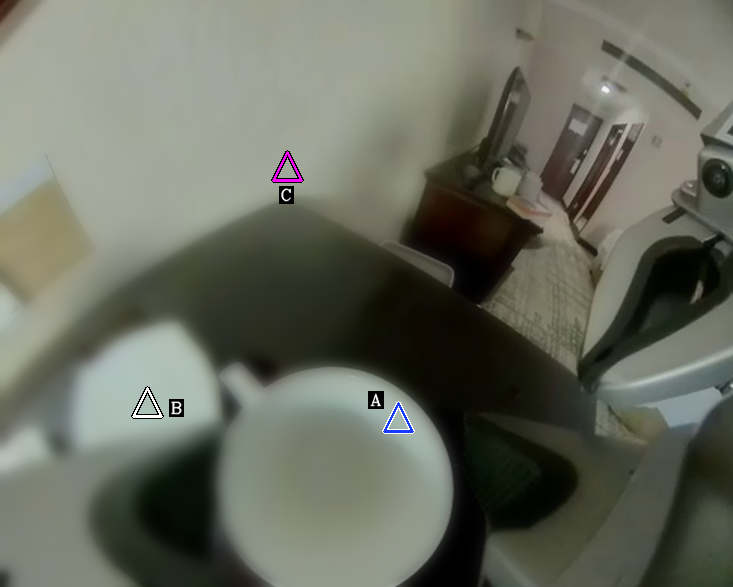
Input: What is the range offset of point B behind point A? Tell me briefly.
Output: Something like 1.0 in.
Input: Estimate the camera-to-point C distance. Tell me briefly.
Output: 13.4 in from the camera.
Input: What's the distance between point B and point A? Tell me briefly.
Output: The distance is about 7.6 in.
